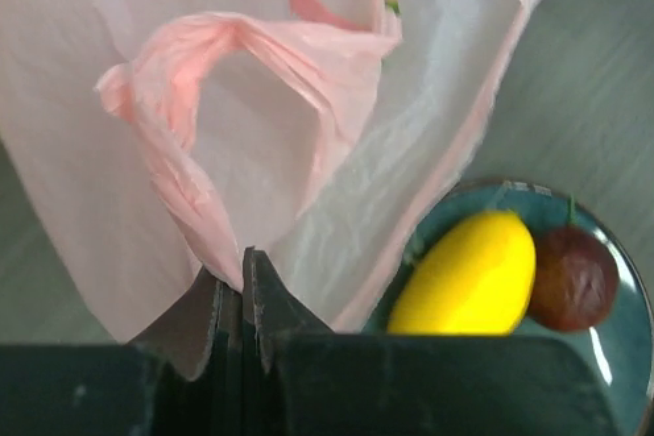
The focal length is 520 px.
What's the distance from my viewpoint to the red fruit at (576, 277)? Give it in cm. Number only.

29.7

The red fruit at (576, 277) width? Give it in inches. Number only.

1.9

